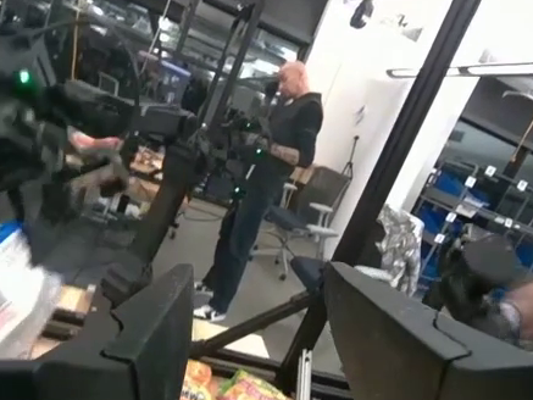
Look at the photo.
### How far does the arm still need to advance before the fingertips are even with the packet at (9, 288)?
About 17.7 cm

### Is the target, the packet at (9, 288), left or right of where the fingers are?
Left

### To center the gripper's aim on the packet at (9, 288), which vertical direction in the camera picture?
Down

